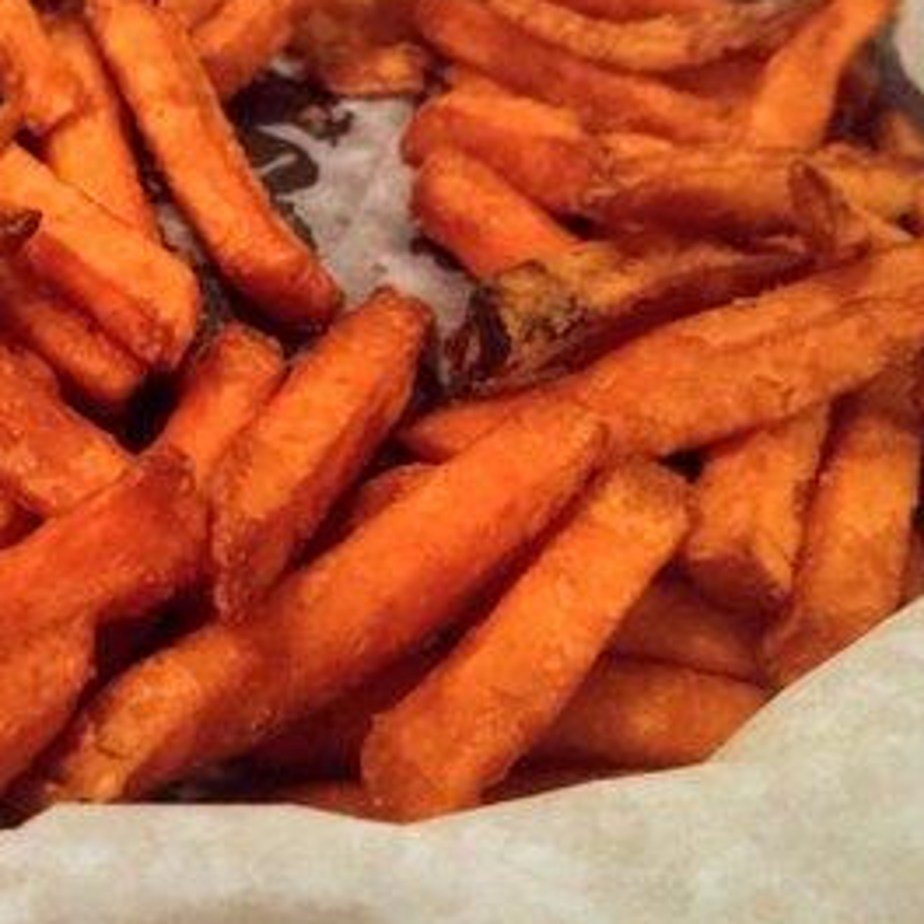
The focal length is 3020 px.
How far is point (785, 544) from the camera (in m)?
0.38
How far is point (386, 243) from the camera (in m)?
0.45
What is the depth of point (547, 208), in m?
0.44
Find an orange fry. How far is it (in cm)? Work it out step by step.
Position in the image: (327, 621)
Opposite edges: (47, 796), (600, 432)
Size in pixels = sqrt((600 - 47)^2 + (796 - 432)^2) = 662 px
Actual size ≈ 7.8 cm
Distance = focal length * actual size / size in pixels = 3020 * 7.8 / 662 = 35.6 cm
